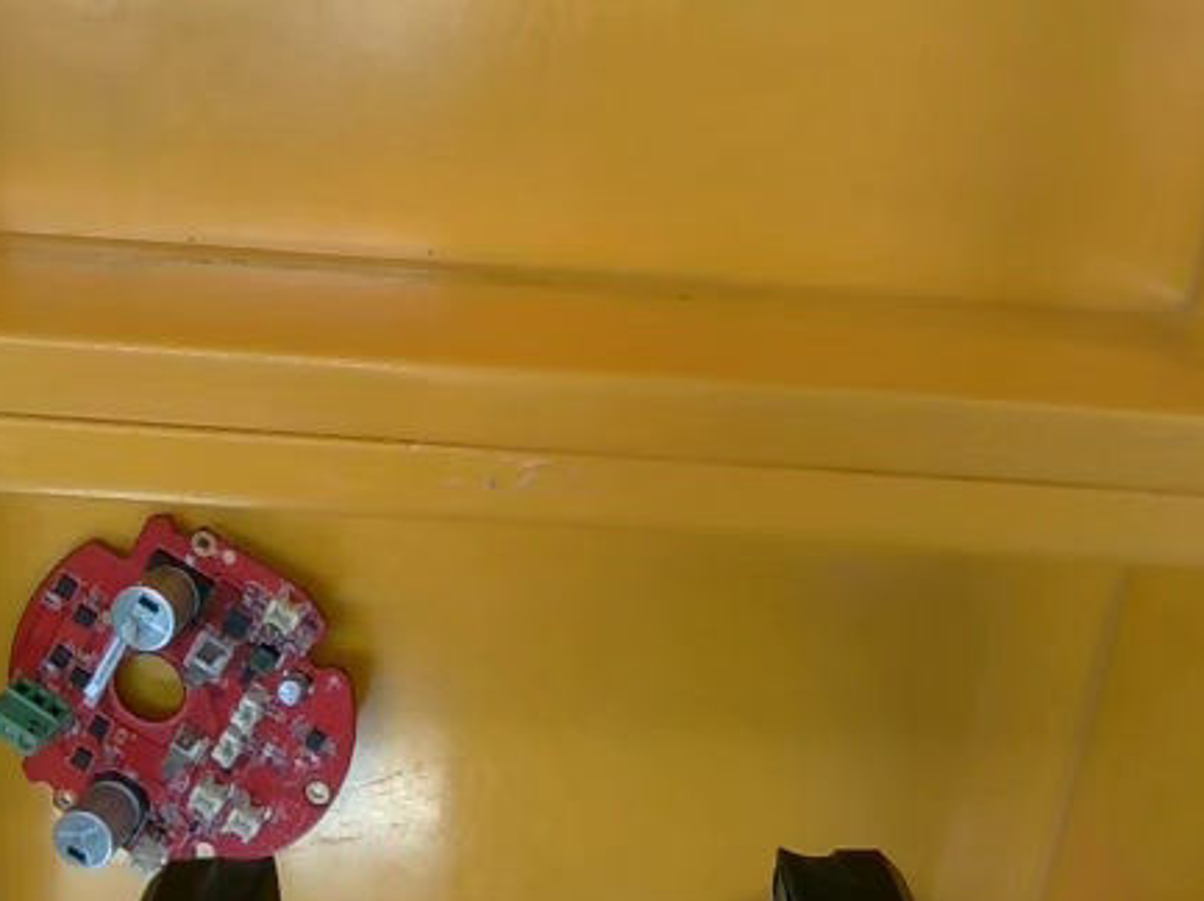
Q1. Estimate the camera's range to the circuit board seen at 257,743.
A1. Roughly 27.0 centimeters

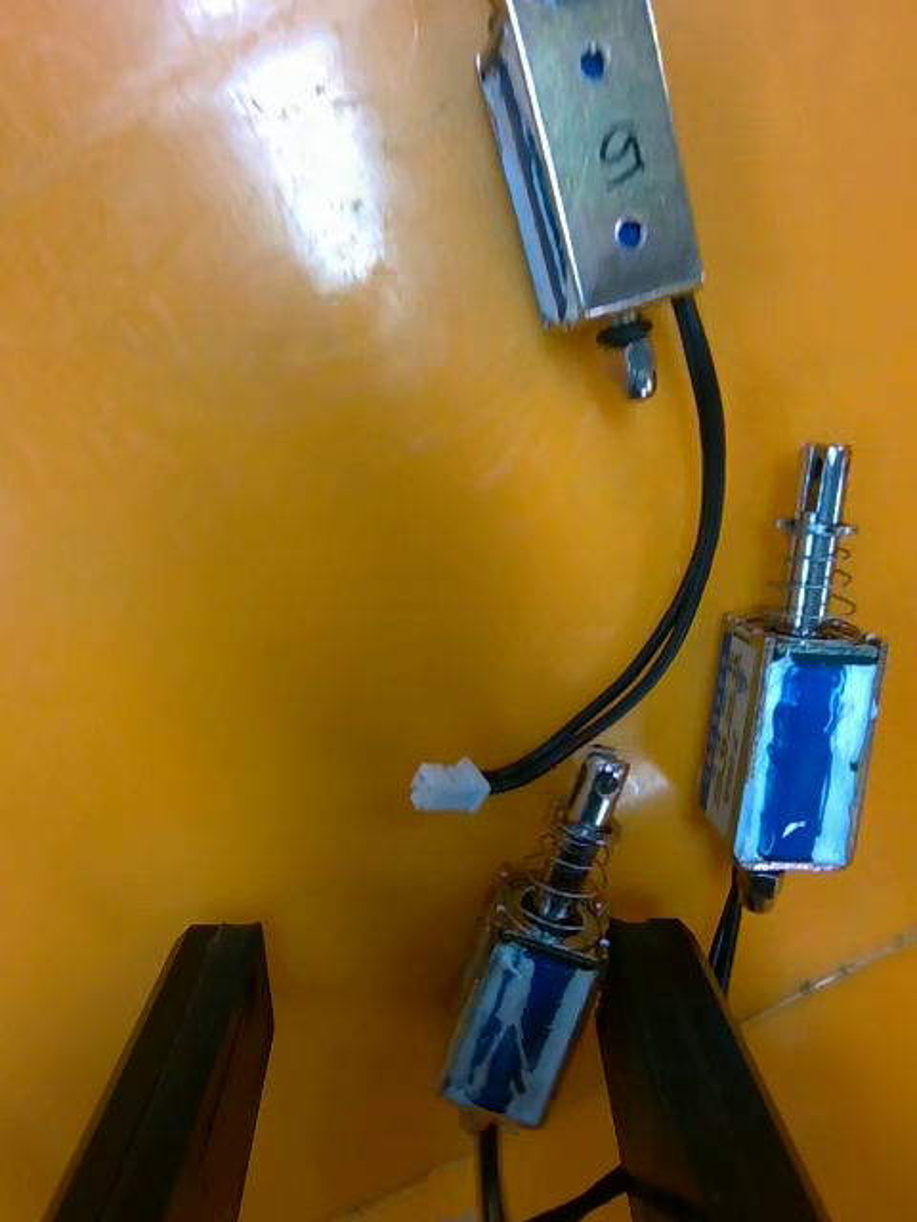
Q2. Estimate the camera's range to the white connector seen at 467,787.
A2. Roughly 10.0 centimeters

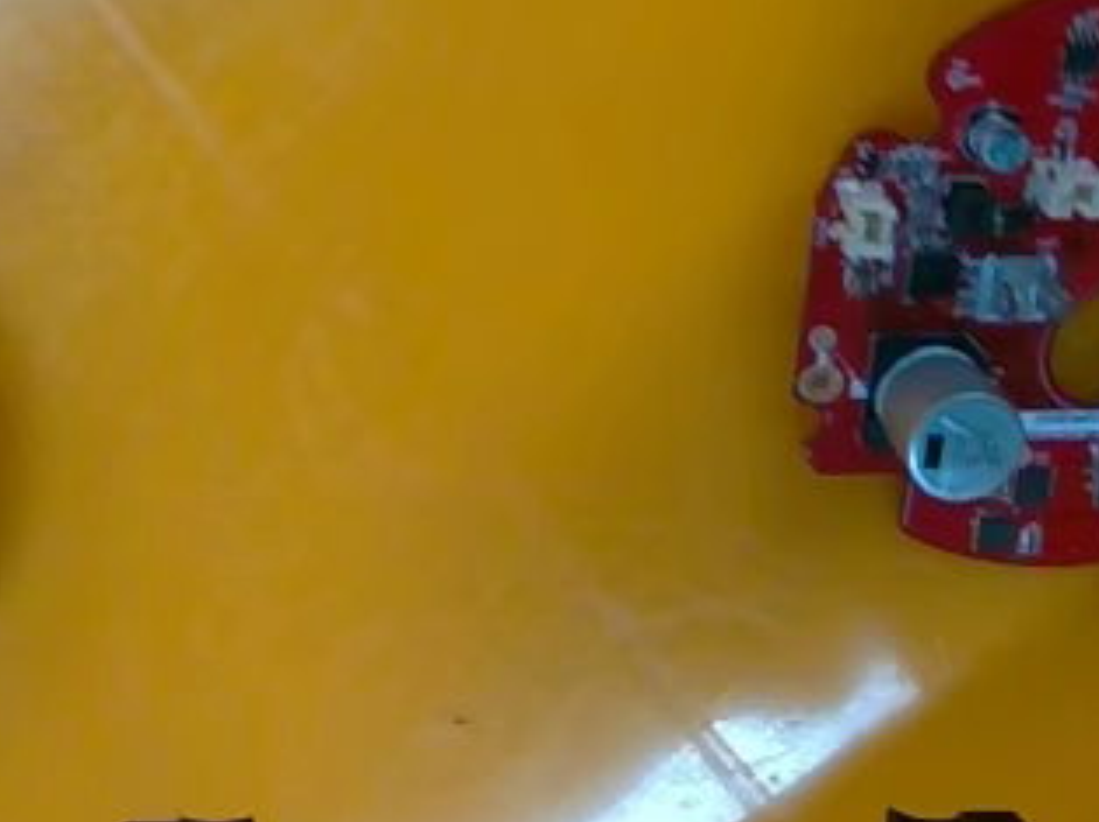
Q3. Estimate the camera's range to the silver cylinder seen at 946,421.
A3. Roughly 17.6 centimeters

